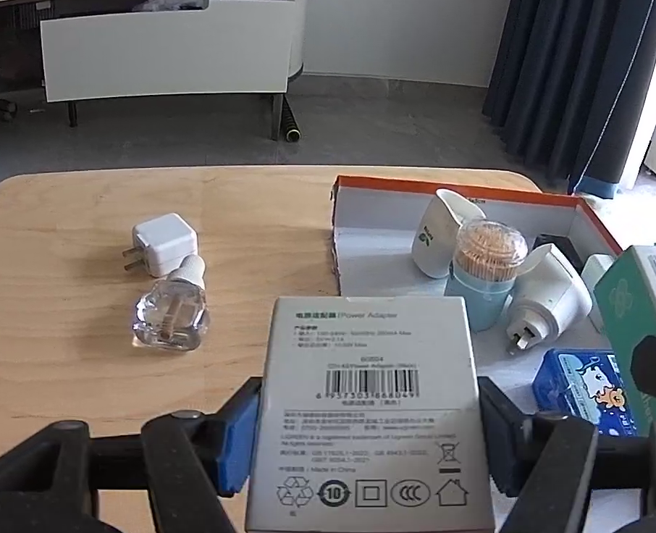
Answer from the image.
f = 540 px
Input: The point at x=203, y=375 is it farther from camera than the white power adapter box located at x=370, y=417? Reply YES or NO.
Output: YES
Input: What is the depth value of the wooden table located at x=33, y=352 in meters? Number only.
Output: 0.309
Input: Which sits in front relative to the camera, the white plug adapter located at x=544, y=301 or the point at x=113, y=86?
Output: white plug adapter located at x=544, y=301
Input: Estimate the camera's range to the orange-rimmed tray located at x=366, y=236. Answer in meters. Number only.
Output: 0.438
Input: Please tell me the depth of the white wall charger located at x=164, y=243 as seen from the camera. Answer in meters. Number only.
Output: 0.368
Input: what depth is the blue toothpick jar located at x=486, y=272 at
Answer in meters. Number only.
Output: 0.328
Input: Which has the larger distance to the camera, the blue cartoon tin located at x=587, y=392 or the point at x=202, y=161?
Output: point at x=202, y=161
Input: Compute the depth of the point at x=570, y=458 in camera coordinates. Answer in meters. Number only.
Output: 0.080
